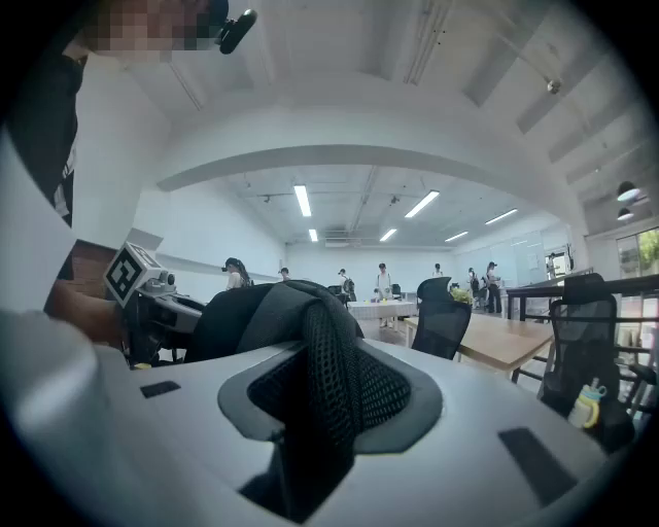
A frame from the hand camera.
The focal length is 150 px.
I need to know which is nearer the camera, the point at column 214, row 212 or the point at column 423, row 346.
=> point at column 423, row 346
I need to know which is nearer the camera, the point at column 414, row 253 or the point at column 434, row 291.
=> point at column 434, row 291
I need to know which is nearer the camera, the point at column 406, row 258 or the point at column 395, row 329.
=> point at column 395, row 329
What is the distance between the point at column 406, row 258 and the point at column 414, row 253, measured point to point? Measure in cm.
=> 47
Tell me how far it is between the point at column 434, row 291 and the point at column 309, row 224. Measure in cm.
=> 523
